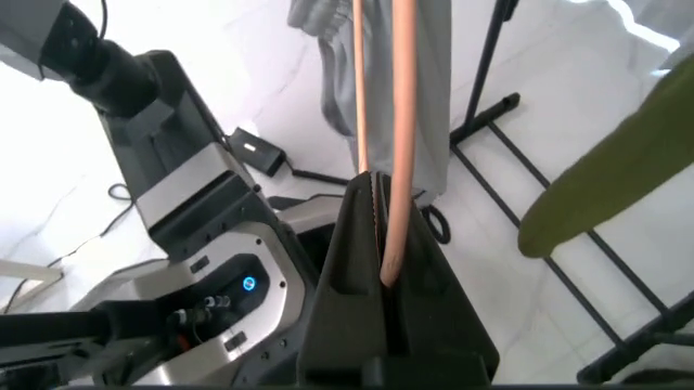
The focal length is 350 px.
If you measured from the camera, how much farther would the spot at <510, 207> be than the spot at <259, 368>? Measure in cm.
About 62.4 cm
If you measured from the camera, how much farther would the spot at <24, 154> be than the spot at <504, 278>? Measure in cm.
About 43.3 cm
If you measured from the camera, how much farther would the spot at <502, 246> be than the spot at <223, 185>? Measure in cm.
About 54.1 cm
